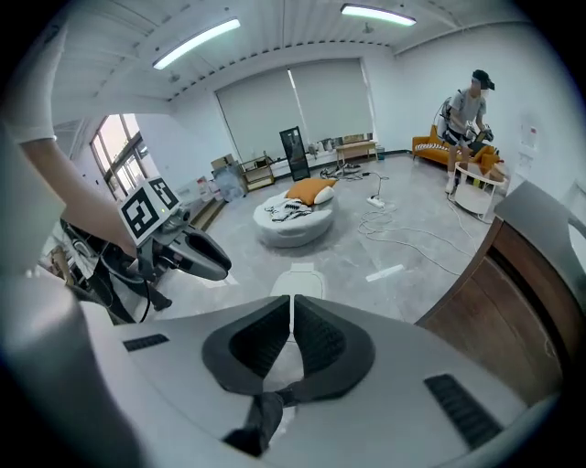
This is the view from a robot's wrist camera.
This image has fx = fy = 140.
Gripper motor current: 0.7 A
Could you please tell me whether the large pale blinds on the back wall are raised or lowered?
They are lowered.
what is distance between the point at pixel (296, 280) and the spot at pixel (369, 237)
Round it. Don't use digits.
ninety centimetres
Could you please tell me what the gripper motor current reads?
0.7 A
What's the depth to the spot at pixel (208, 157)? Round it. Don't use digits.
two hundred ninety-four centimetres
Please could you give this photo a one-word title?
Workspace
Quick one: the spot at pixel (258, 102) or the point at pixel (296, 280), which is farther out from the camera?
the spot at pixel (258, 102)
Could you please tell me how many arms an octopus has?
An octopus has eight arms.
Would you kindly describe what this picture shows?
A wide-angle view from a gripper shows a bright room with a round white pouf, an orange sofa, a person in a cap standing by it, and another person's arm with a handheld gripper on the left.
